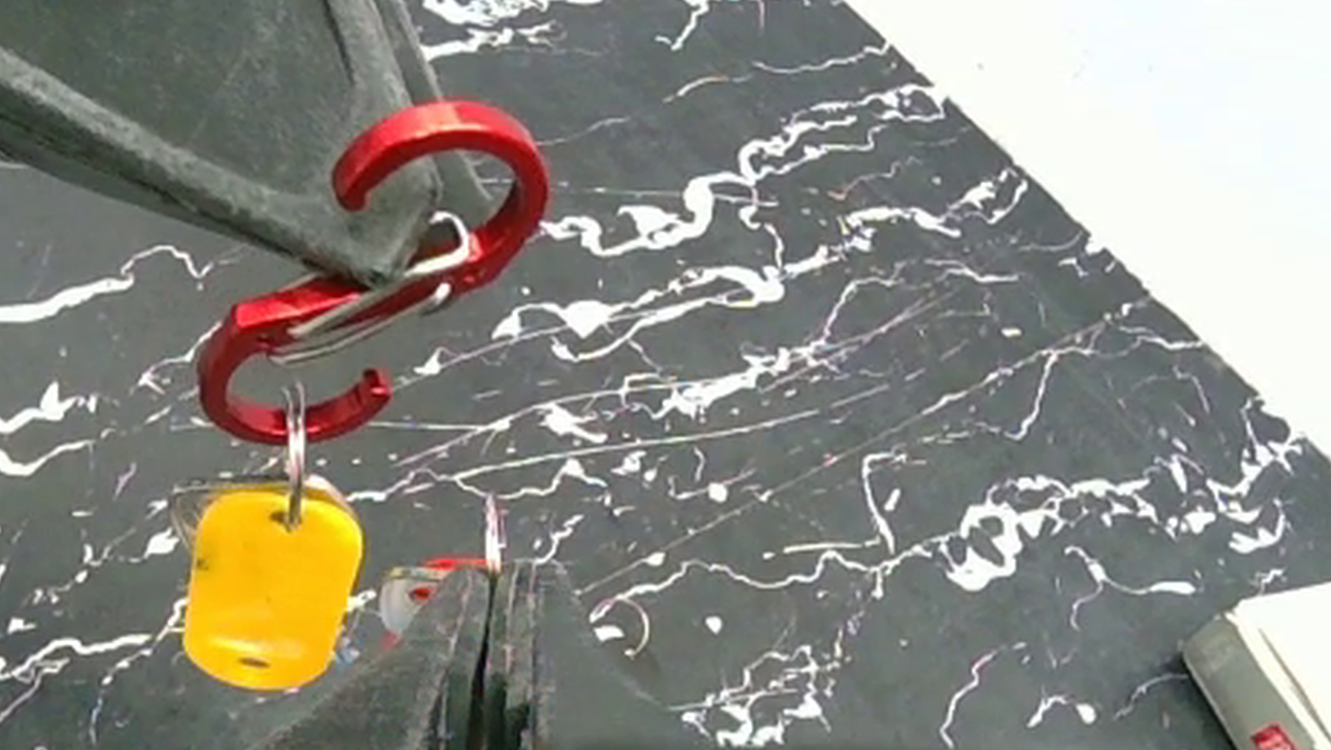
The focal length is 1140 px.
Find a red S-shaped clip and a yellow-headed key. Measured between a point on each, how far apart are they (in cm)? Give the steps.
Red S-shaped clip: at (455, 120), depth ≈ 10.3 cm
Yellow-headed key: at (273, 589), depth ≈ 14.9 cm
Gap in the image plane ≈ 5.5 cm
Depth gap = 14.9 − 10.3 = 4.6 cm
Distance = √(gap in the image plane² + depth gap²) = √(5.5² + 4.6²) = 7.2 cm
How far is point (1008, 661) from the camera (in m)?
0.36
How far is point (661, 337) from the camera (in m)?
0.41
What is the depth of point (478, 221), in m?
0.12
